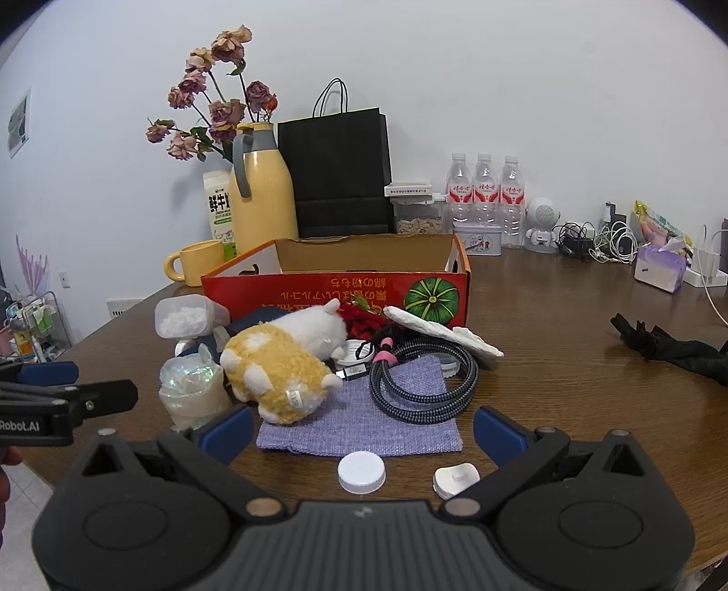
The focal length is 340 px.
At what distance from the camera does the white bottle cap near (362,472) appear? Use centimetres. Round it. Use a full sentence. The white bottle cap near (362,472) has a depth from the camera of 19 centimetres.
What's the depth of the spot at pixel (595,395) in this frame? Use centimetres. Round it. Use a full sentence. The distance between the lens and the spot at pixel (595,395) is 24 centimetres.
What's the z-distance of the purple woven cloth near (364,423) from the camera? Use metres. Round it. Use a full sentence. The purple woven cloth near (364,423) lies at roughly 0.24 metres from the camera.
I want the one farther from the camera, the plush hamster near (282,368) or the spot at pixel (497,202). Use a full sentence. Between the plush hamster near (282,368) and the spot at pixel (497,202), the one lying at greater depth is the spot at pixel (497,202).
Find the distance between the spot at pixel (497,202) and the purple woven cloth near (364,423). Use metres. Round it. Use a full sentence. The Euclidean distance from the spot at pixel (497,202) to the purple woven cloth near (364,423) measures 0.65 metres.
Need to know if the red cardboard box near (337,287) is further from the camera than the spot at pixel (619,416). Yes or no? Yes
